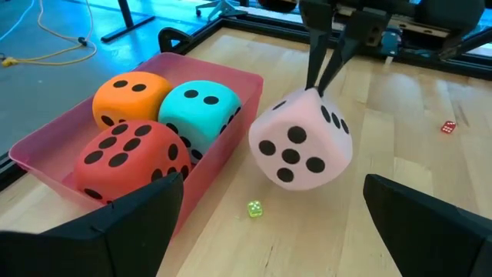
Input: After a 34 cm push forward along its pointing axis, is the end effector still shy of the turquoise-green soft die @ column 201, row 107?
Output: No
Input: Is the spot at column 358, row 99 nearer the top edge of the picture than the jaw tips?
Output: Yes.
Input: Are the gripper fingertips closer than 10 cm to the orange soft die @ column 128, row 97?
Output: No
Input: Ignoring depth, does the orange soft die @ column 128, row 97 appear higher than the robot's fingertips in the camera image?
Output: Yes.
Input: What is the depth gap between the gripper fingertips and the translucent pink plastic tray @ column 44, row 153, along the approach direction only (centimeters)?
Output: 17 cm.
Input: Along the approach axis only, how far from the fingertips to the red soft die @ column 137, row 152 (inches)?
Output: Looks like 4 in.
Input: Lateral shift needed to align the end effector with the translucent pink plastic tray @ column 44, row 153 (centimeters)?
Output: It comes to 25 cm left.
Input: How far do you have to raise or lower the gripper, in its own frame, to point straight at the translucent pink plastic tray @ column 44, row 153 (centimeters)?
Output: It's 6 cm down in the gripper's frame.
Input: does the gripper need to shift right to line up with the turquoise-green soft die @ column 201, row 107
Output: No
